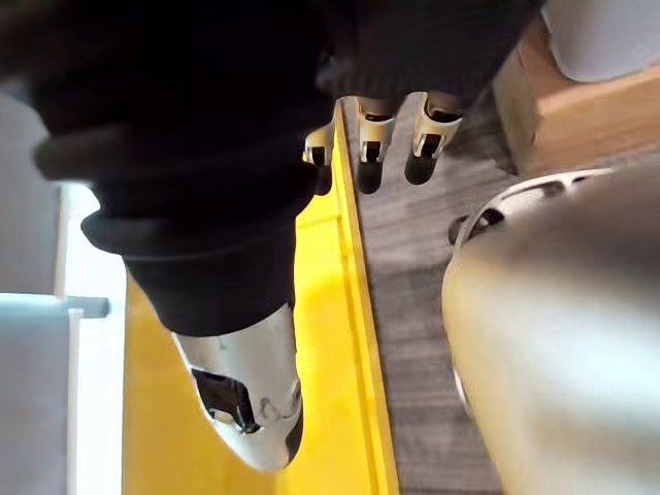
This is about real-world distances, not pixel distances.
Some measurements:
* **straight-line distance the spot at (39, 75) to the spot at (364, 124):** 5.7 inches
* **farther object (the spot at (364, 124) | the spot at (403, 424)):** the spot at (403, 424)
* **the spot at (523, 417) vs the spot at (441, 132) nearer:** the spot at (523, 417)
* **farther-by the spot at (656, 74) vs the spot at (39, 75):** 10.1 inches
